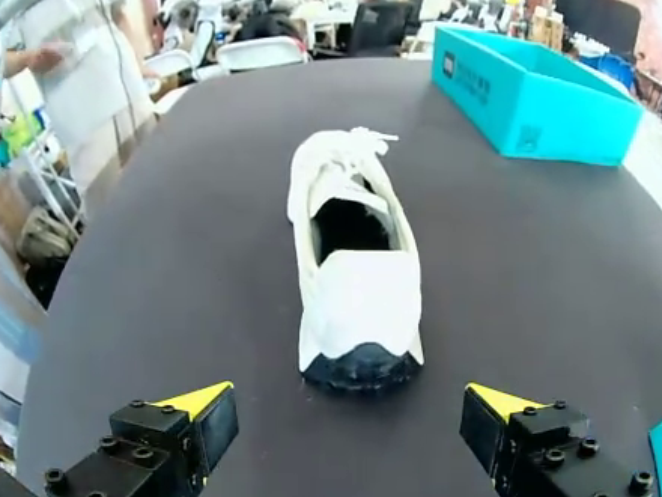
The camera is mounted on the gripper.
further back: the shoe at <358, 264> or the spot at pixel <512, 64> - The spot at pixel <512, 64>
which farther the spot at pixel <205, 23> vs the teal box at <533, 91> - The spot at pixel <205, 23>
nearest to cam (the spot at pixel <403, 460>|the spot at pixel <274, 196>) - The spot at pixel <403, 460>
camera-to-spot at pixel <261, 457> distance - 184 millimetres
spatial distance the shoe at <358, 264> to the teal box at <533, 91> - 380 millimetres
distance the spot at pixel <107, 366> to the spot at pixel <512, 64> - 598 millimetres
